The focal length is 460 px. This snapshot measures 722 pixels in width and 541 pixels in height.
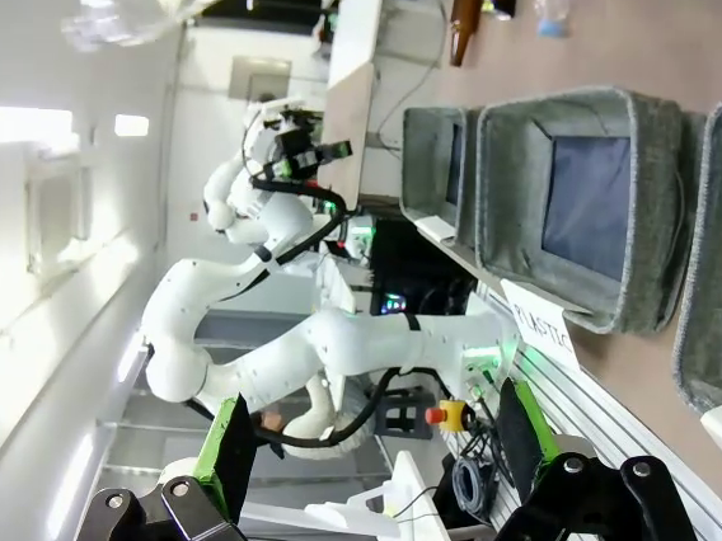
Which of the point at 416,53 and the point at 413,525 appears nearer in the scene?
the point at 413,525

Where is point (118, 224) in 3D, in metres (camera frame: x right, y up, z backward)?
(-2.162, 0.434, -3.763)

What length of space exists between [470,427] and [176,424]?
323.3 cm

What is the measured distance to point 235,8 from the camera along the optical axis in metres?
5.27

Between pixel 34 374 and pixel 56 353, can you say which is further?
pixel 56 353

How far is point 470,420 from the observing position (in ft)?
3.27

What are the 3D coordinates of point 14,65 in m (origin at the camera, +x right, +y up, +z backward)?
(-1.845, 1.128, -1.816)

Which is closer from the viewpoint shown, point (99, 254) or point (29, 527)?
point (29, 527)

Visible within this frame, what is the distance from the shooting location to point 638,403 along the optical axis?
1.342 feet

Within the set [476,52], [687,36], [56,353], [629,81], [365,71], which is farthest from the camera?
[56,353]

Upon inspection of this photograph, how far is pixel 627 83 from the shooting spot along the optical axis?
1.462 feet

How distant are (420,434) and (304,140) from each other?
2.60 metres

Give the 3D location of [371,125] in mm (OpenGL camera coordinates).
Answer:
(45, 606, -1871)

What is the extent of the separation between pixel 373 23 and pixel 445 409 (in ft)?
5.04

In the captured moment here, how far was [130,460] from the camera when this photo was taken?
9.726 ft

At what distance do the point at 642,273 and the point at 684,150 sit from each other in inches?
4.90

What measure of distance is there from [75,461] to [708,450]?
11.326ft

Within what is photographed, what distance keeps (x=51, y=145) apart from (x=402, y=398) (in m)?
2.84

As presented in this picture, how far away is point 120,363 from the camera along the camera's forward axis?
149.97 inches

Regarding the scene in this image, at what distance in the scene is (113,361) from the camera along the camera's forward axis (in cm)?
365.2

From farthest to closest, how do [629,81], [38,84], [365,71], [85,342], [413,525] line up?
[85,342], [38,84], [365,71], [413,525], [629,81]

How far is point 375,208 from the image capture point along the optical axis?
2.08m

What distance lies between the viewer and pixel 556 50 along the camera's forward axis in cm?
58.1
